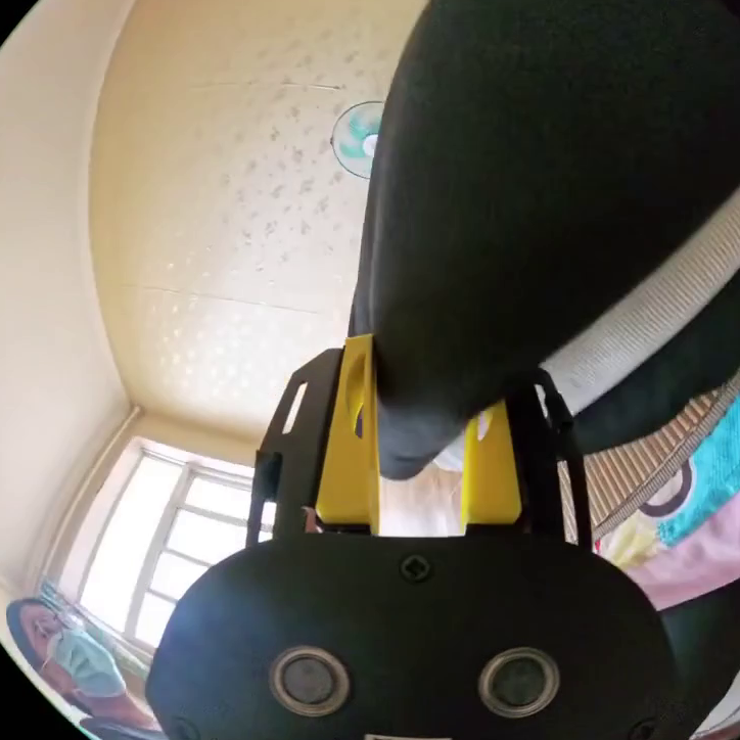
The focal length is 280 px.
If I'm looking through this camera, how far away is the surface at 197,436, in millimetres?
The surface at 197,436 sits 2448 mm from the camera.
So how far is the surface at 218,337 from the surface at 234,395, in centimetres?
The distance separating the surface at 218,337 and the surface at 234,395 is roughly 53.5 cm.
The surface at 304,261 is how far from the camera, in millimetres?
The estimated depth of the surface at 304,261 from the camera is 1580 mm.
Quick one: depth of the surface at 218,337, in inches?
Along the camera's viewing axis, the surface at 218,337 is 75.6 in out.
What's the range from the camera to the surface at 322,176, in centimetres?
The distance between the lens and the surface at 322,176 is 128.6 cm.
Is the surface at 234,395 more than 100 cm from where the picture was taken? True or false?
True
